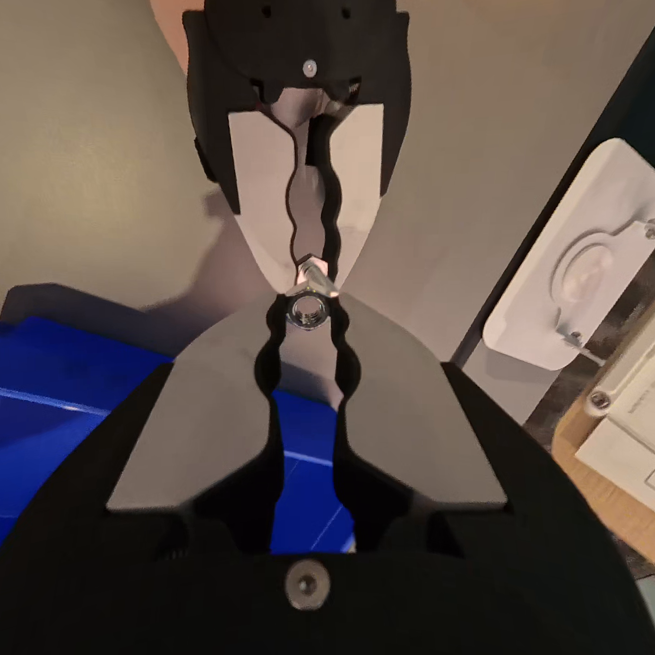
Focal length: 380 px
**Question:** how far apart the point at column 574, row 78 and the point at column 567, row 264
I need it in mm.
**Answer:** 168 mm

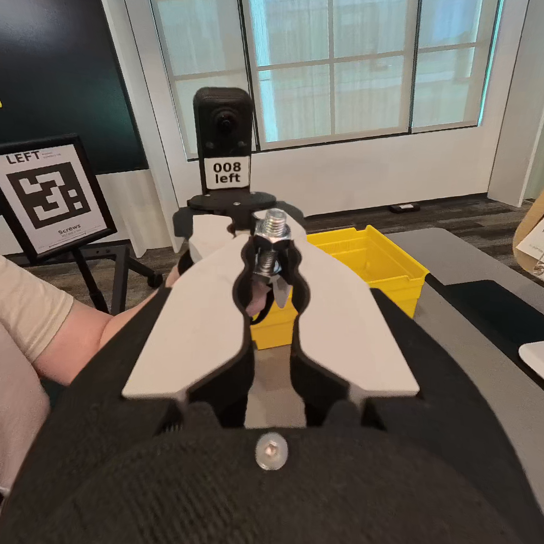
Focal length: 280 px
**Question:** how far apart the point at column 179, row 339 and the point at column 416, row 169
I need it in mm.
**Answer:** 3391 mm

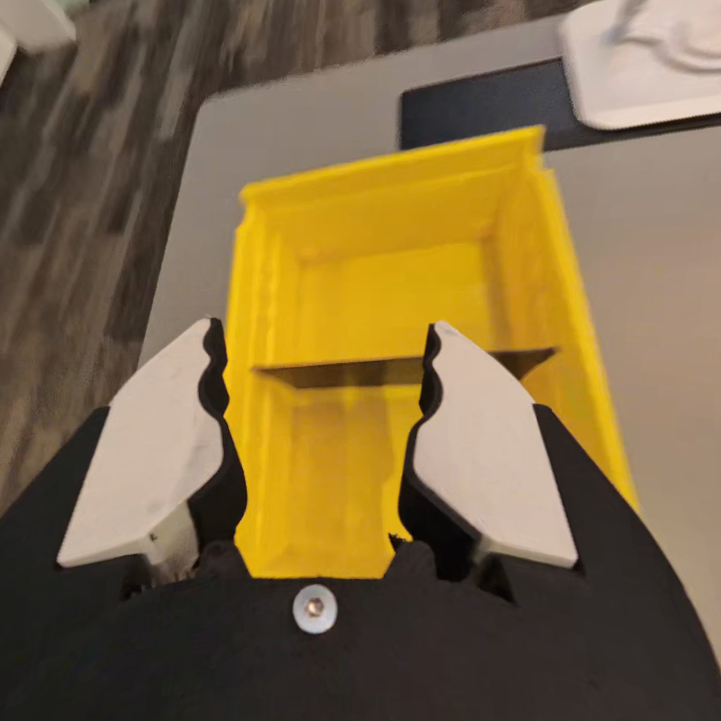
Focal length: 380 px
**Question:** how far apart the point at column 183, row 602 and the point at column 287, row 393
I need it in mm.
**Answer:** 276 mm

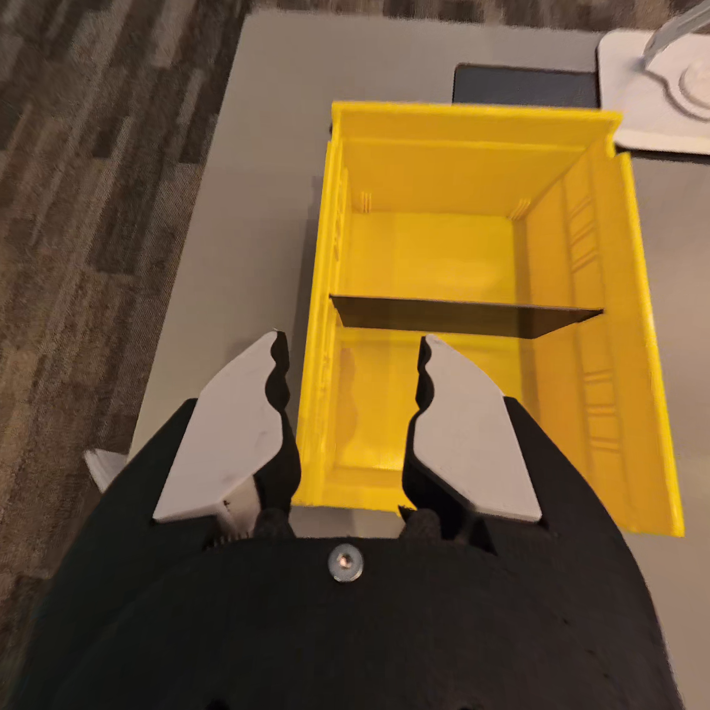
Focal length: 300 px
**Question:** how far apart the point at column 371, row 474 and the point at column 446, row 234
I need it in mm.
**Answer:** 248 mm

